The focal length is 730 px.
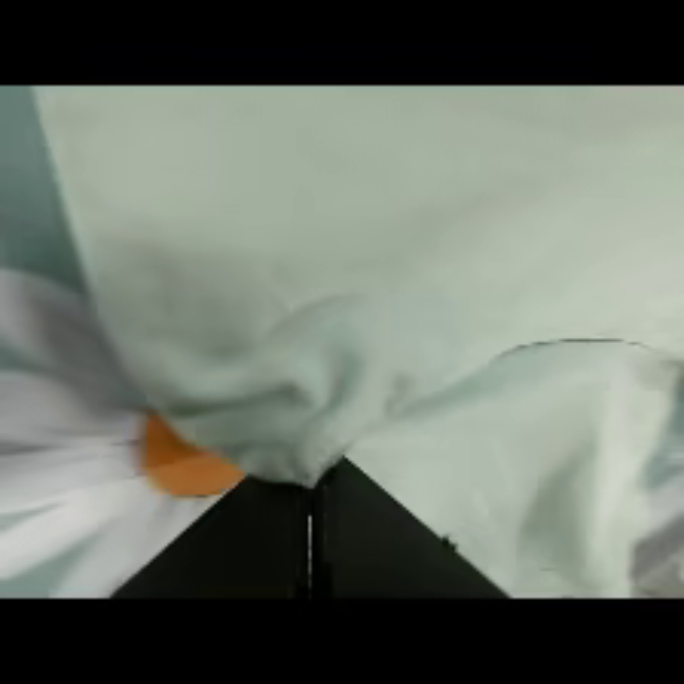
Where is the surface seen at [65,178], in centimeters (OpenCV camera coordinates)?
(-3.9, -2.7, 11.2)

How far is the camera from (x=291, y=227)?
0.463ft

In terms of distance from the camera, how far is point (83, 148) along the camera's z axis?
0.111 m

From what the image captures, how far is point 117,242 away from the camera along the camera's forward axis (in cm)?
12.3

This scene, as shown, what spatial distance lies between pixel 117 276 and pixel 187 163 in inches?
0.90

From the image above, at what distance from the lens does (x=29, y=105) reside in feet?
0.337

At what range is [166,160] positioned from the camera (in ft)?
0.389

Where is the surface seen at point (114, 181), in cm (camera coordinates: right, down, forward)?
(-3.2, -2.7, 11.6)

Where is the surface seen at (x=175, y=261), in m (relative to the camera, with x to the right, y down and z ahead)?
(-0.025, -0.017, 0.131)

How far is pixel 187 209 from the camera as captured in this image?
0.414ft

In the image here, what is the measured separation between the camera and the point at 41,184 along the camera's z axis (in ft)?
0.359

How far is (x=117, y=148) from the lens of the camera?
113 millimetres

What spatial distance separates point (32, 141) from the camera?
10.5 cm
